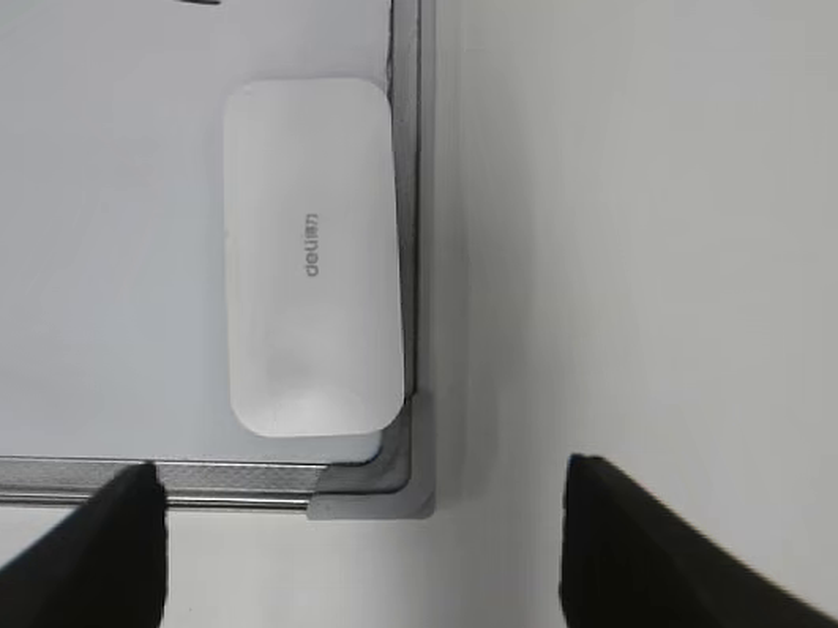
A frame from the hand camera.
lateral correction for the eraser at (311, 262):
1.6 centimetres left
